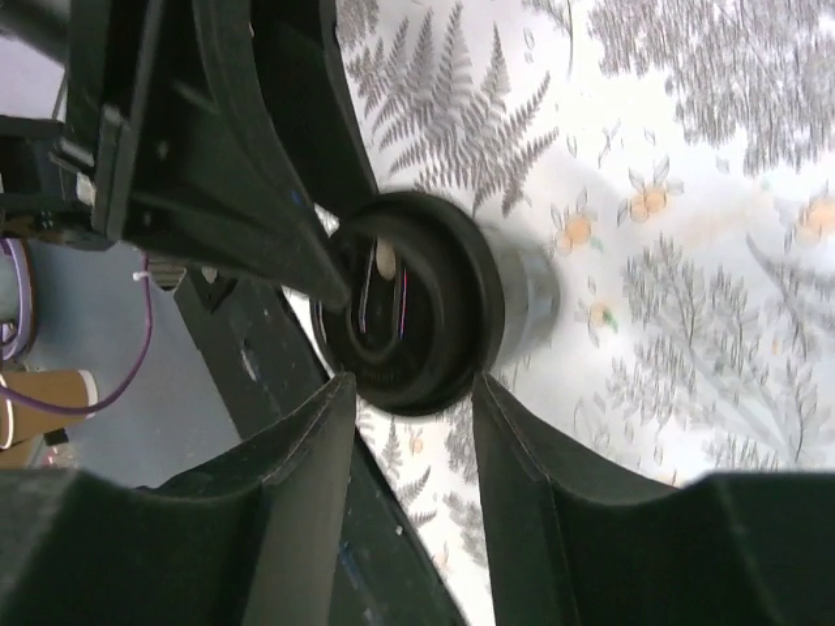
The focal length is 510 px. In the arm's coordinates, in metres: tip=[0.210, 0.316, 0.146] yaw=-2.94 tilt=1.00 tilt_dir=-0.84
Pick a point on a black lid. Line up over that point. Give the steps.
Black lid: pixel (419, 329)
Going straight down, the gripper lands at: (579, 345)
Error right in the picture ≈ -0.016 m
Error up in the picture ≈ 0.013 m
Picture right, in the arm's axes = (cos(yaw), sin(yaw)) = (cos(-2.94), sin(-2.94)) = (-0.980, -0.200)
Picture up, in the arm's axes = (-sin(yaw), cos(yaw)) = (0.200, -0.980)
Move = error right × picture right + error up × picture up = -0.016 × (-0.980, -0.200) + 0.013 × (0.200, -0.980) = (0.018, -0.010) m
Target = tip + move = (0.210, 0.316) + (0.018, -0.010) = (0.228, 0.306) m
Length of the move = √(0.018² + (-0.010)²) = 0.021 m
Lined up already (within 0.02 m)? 0.021 ≥ 0.02, so no
